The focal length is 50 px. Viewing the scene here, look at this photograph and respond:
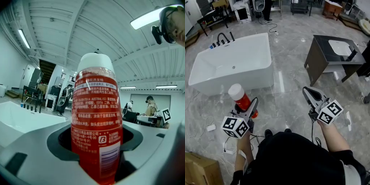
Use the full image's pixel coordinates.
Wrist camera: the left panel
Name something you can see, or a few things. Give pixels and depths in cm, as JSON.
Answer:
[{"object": "bottle", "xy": [95, 123], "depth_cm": 5.3}]

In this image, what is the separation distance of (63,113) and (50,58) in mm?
3382

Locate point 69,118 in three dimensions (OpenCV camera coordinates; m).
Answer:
(-1.083, 1.240, 2.359)

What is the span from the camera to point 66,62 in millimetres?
2868

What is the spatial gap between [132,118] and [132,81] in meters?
2.501

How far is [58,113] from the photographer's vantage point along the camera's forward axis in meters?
2.417

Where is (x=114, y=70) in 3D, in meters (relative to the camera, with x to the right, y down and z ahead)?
(1.175, -1.196, 2.664)

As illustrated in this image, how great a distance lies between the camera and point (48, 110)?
2.274 m

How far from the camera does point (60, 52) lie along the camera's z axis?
2206mm

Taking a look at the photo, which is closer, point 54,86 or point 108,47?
point 108,47

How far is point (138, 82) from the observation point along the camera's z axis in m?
2.656

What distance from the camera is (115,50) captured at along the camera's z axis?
1.496 metres

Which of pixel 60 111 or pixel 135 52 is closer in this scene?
pixel 135 52

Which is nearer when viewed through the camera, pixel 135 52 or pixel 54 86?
pixel 135 52

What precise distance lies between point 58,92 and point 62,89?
42.6 centimetres

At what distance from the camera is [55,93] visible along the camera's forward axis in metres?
3.033

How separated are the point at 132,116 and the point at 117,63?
209.6cm

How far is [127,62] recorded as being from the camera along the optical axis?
1.811 meters
